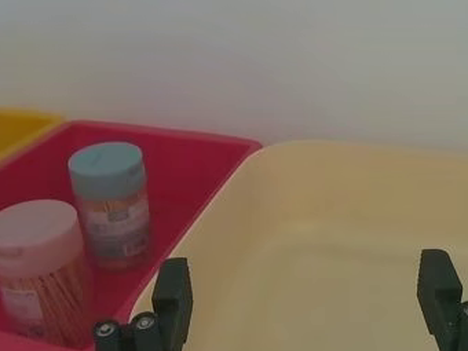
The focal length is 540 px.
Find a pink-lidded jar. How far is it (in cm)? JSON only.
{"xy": [35, 244], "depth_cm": 28.0}
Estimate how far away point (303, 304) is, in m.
0.359
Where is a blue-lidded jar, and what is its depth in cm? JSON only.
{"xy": [108, 174], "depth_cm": 35.0}
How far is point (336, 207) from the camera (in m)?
0.417
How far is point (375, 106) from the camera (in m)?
0.421
